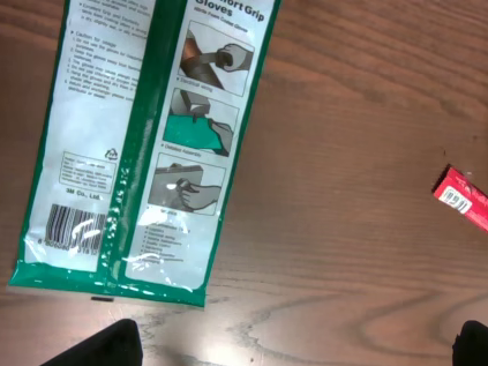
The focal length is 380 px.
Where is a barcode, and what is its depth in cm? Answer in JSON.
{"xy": [75, 225], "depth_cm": 26.5}
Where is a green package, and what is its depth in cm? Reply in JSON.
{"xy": [159, 58], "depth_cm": 25.9}
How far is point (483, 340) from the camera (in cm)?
8.2
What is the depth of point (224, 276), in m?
0.32
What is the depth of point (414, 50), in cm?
33.2
